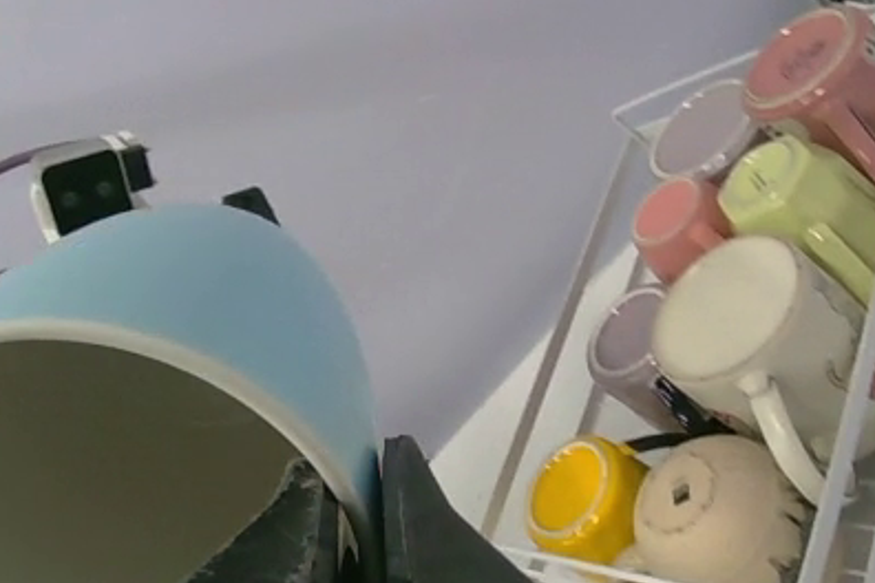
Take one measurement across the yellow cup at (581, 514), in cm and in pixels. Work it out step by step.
Real span ≈ 7.8 cm
Opposite edges: (573, 558), (597, 439)
Span in the image = √((597 − 573)² + (558 − 439)²) = 121 px
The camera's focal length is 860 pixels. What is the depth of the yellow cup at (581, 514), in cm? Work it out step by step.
Distance from the camera = focal length × real span ÷ span in the image = 860 × 7.8 ÷ 121 = 55.4 cm
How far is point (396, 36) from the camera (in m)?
0.817
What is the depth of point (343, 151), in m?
0.860
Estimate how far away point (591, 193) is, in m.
0.927
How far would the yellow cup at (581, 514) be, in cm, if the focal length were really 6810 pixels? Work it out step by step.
Distance from the camera = focal length × real span ÷ span in the image = 6810 × 7.8 ÷ 121 = 439.0 cm
